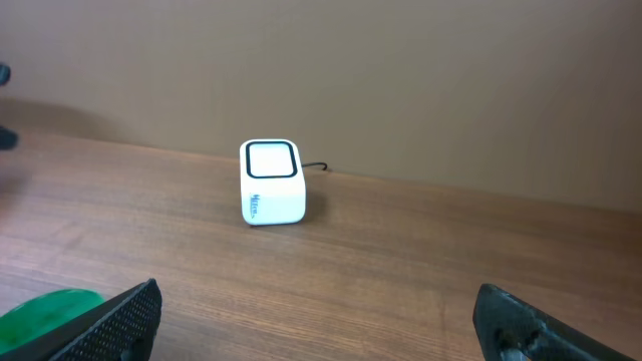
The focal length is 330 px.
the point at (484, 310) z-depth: 9 centimetres
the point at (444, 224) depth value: 49 centimetres
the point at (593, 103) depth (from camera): 51 centimetres
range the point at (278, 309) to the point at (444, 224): 29 centimetres
